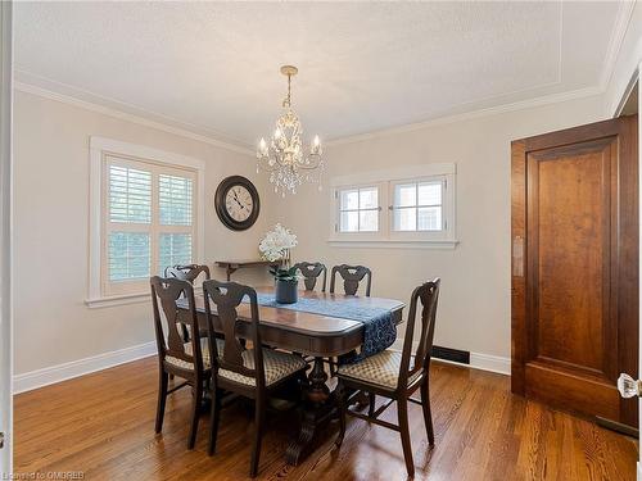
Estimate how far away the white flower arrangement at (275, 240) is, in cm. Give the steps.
Edge pixels: (286, 227), (268, 261)
Real size ≈ 27.8 cm
Size in pixels = √((286 - 268)² + (261 - 227)²) = 38 px
Focal length ≈ 350 px
Distance = focal length × real size / size in pixels = 350 × 27.8 / 38 = 256.1 cm
